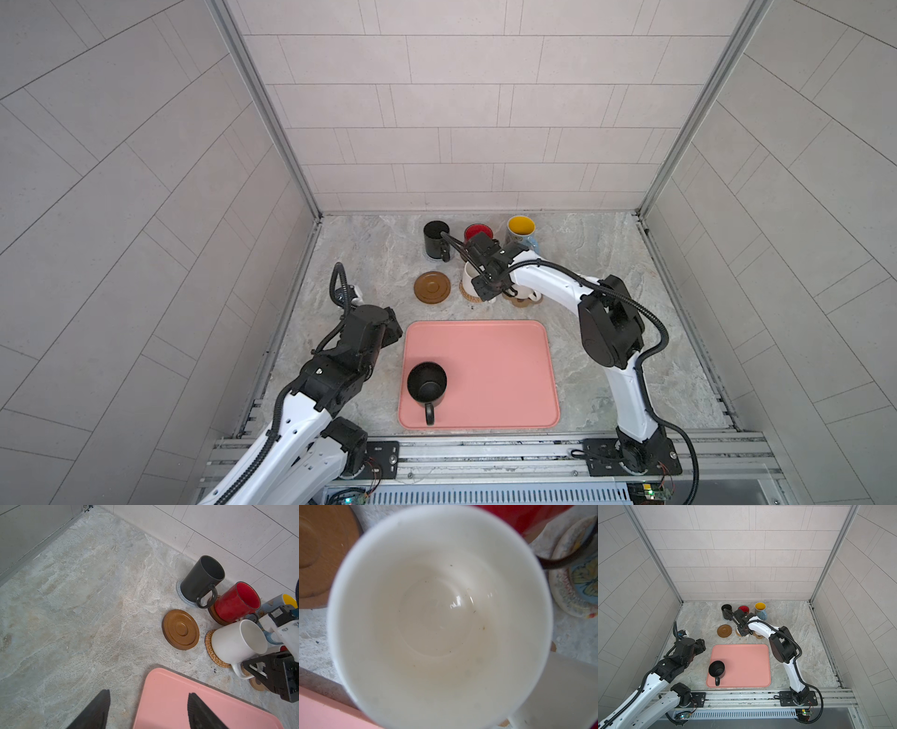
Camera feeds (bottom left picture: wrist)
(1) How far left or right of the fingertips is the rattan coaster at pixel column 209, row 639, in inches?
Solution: Looks like 7.1 in to the right.
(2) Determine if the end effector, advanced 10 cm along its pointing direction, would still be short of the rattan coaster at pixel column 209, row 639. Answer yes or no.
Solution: Yes.
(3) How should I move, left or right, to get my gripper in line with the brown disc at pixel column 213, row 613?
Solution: right
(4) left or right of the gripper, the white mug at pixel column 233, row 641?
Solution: Should be right.
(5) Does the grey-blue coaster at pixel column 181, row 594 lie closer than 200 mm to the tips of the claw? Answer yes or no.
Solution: No.
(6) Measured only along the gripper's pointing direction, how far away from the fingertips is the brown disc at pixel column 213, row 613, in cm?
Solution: The brown disc at pixel column 213, row 613: 31.6 cm.
